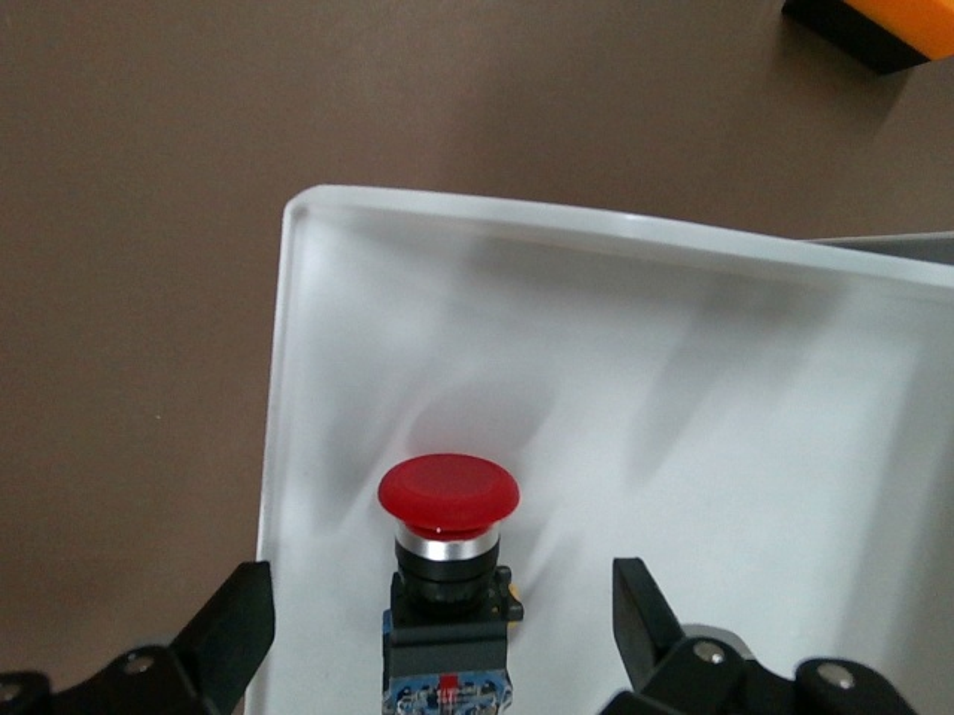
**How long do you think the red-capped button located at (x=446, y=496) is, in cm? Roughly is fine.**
4 cm

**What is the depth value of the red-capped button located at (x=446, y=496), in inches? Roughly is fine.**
6 in

